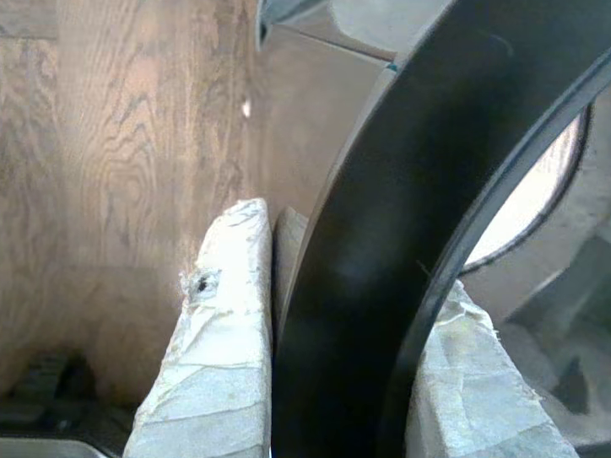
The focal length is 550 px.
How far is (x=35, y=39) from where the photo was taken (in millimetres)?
705

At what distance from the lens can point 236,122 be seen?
728 millimetres

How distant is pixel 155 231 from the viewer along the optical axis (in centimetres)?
76.4

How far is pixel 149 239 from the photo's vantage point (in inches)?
30.16

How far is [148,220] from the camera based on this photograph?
760mm

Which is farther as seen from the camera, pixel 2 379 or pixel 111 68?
pixel 2 379

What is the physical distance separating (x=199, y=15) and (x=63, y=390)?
522 millimetres

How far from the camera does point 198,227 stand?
746 mm

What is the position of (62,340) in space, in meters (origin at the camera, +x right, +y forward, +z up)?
(-0.372, 0.798, -0.170)

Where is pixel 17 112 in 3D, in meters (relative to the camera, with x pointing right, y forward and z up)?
(-0.396, 0.725, 0.159)

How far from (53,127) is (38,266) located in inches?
8.05

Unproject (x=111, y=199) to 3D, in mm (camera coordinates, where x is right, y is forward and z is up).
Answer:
(-275, 753, 41)

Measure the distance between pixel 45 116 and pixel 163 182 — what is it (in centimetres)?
18.2

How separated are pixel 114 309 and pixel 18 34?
40.0 centimetres

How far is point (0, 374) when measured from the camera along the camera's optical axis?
809 millimetres

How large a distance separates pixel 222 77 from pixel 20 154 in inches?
11.93

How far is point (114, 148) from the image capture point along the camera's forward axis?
2.422 ft

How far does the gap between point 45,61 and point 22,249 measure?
268mm

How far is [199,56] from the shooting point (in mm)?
715

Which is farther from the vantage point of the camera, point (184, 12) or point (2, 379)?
point (2, 379)
